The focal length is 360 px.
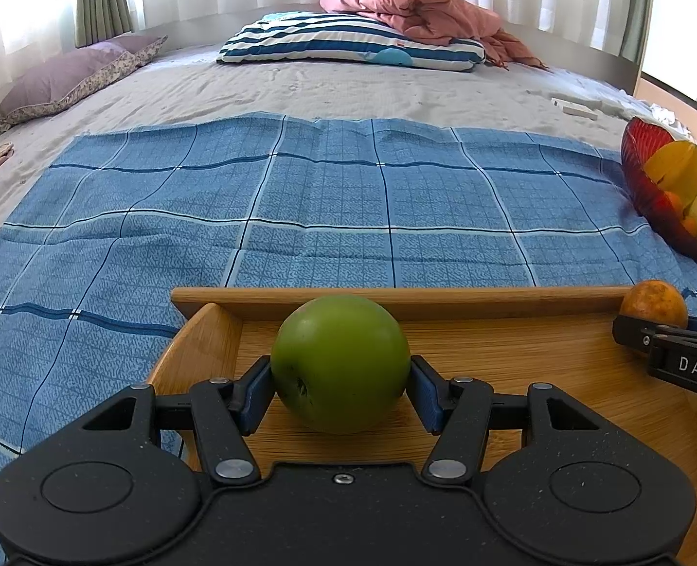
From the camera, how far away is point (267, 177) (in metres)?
0.314

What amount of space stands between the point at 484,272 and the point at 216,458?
0.751ft

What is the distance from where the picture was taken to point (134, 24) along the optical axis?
1001 millimetres

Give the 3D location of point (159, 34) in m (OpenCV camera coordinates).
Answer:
(-0.770, -1.013, 1.077)

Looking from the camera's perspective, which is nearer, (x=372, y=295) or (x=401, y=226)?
(x=372, y=295)

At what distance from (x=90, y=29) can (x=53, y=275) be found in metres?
1.337

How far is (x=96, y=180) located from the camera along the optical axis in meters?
0.312

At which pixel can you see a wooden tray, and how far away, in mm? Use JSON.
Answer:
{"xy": [530, 349], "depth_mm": 193}

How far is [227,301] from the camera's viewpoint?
0.193 metres

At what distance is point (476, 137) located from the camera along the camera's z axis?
40.7cm

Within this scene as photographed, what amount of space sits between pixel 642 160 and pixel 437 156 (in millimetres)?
273

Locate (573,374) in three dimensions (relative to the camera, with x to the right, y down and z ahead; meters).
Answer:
(0.133, 0.054, 0.180)

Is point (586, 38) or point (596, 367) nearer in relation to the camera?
point (596, 367)

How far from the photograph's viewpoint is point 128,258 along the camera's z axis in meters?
0.236

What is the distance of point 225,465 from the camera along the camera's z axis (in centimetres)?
6.1

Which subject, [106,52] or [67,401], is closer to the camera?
[67,401]

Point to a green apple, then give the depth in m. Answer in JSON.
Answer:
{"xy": [340, 361], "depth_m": 0.121}

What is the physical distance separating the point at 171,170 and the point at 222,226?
133 mm

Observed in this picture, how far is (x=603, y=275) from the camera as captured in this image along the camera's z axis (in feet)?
0.834
